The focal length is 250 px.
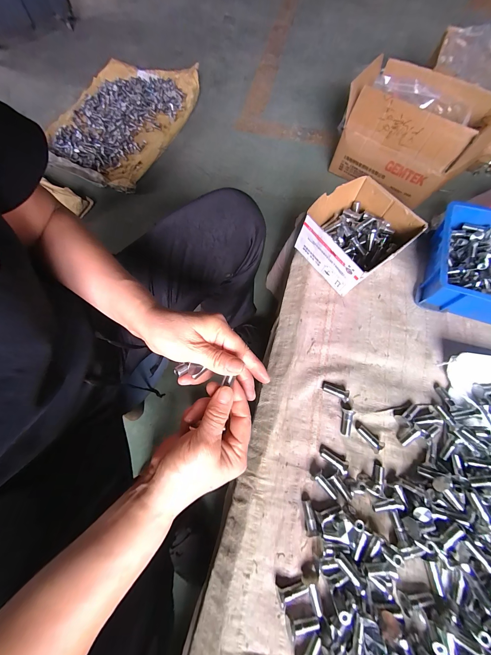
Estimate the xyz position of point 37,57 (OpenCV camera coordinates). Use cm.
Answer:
(-110.0, -142.4, 118.4)

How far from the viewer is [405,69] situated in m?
0.759

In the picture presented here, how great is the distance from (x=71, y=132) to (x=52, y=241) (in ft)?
3.812

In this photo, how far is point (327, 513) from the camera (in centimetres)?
33.0

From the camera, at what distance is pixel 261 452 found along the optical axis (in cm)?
36.0

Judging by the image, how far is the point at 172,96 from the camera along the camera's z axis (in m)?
1.076

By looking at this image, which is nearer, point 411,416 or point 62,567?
point 62,567

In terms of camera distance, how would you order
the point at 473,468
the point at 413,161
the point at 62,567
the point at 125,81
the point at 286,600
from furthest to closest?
the point at 125,81 > the point at 413,161 > the point at 473,468 > the point at 286,600 > the point at 62,567

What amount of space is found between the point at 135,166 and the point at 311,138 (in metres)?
0.783

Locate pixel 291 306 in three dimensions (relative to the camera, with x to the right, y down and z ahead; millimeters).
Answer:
(78, -38, 436)

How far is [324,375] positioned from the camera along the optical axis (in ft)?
1.284

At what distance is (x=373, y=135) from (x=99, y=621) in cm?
113.7

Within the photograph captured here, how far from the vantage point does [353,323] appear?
1.381ft

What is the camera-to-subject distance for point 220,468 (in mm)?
223

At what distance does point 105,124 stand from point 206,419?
1354mm

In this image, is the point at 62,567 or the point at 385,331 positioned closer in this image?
the point at 62,567

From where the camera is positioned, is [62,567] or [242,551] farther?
[242,551]

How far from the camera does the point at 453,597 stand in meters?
0.316

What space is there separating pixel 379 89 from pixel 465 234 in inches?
24.12

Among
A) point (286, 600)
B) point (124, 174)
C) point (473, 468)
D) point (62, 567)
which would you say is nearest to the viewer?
point (62, 567)

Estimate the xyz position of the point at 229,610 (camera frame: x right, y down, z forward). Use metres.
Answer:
(-0.020, 0.321, 0.309)

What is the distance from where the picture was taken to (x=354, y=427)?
1.223 feet

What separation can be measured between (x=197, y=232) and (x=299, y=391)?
279 millimetres
